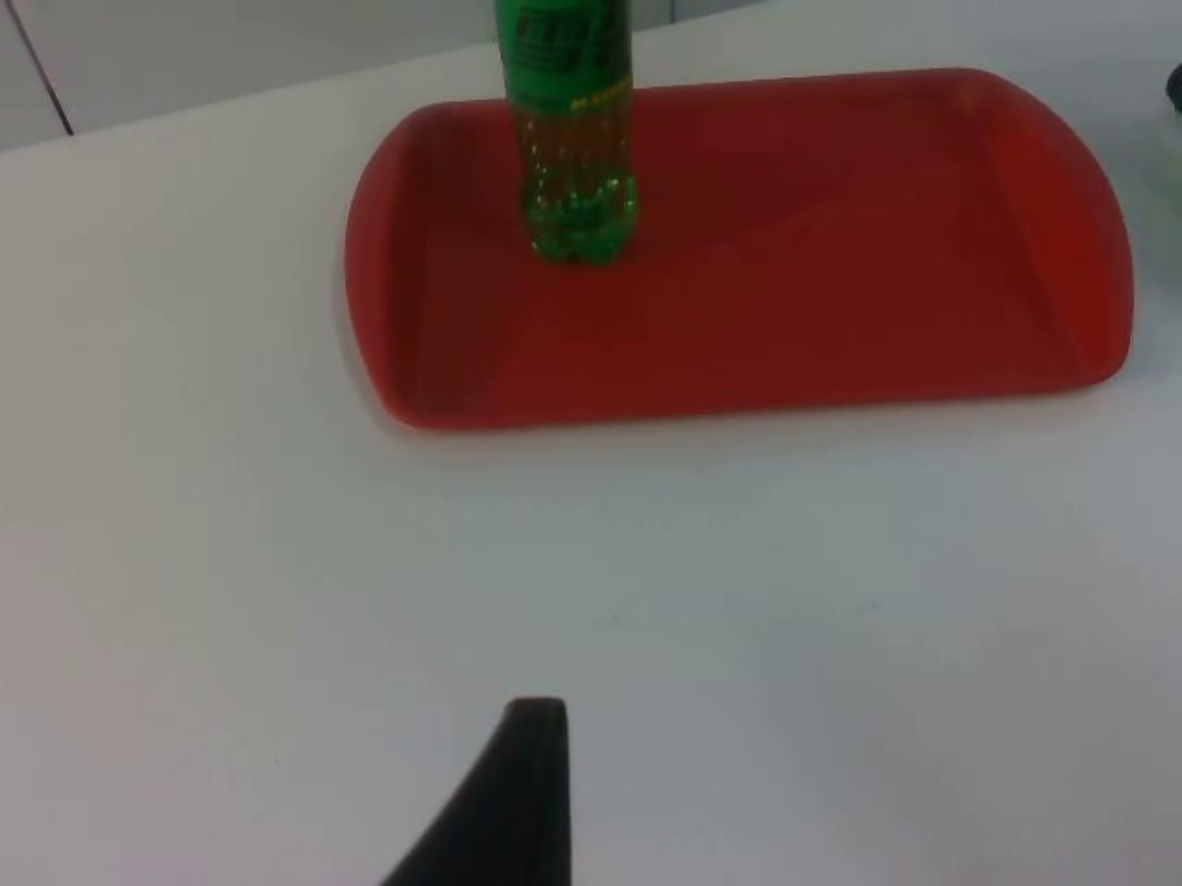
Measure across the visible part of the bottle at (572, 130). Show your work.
Actual size ≈ 5.4 cm
Edges: (517, 133), (629, 128)
Apparent size = √((629 − 517)² + (133 − 128)²) = 112 px
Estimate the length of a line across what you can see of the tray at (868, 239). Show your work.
Actual size ≈ 37.8 cm
Edges: (345, 272), (1121, 223)
Apparent size = √((1121 − 345)² + (272 − 223)²) = 778 px
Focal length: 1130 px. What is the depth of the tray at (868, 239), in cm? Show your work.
Distance from the camera = focal length × actual size / apparent size = 1130 × 37.8 / 778 = 54.9 cm
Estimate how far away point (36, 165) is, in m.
0.67
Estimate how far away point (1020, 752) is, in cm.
41.4
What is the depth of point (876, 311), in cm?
55.7
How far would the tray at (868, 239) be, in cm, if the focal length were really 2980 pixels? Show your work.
Distance from the camera = focal length × actual size / apparent size = 2980 × 37.8 / 778 = 144.8 cm
